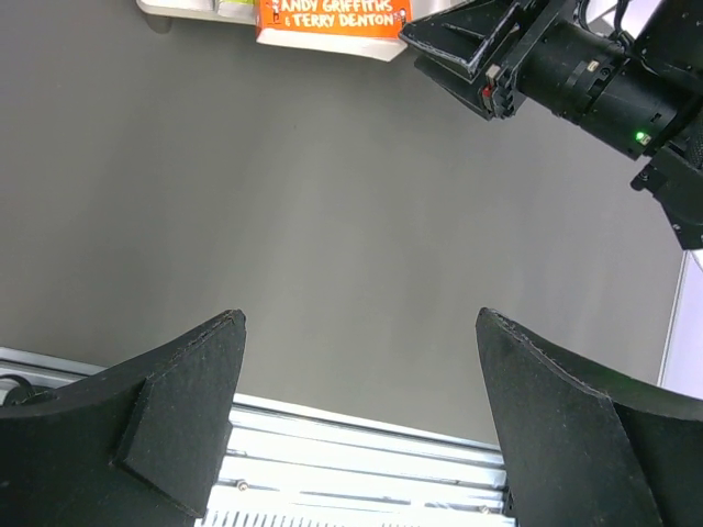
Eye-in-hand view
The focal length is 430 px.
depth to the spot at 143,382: 85 mm
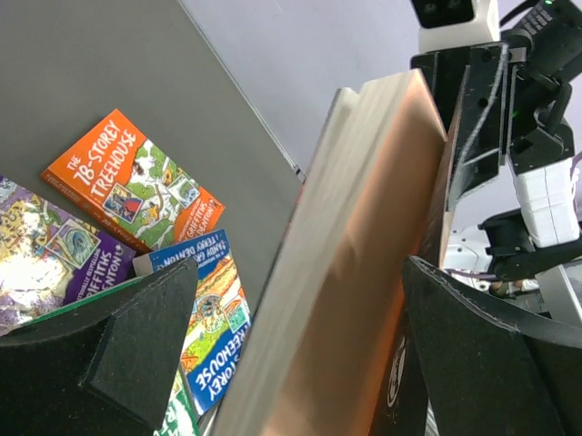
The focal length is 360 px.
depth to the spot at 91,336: 77 mm
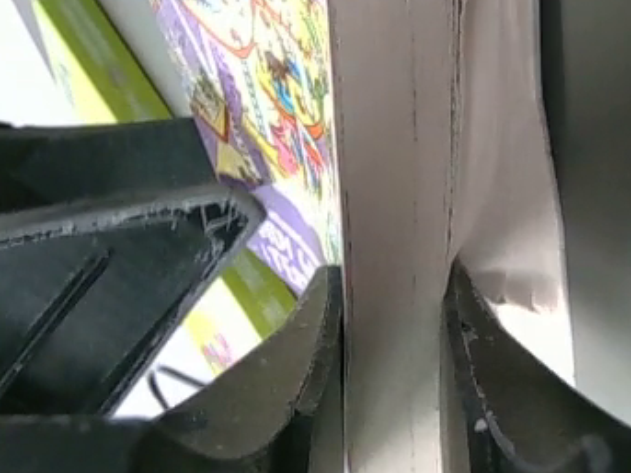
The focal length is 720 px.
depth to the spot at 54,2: 347 mm
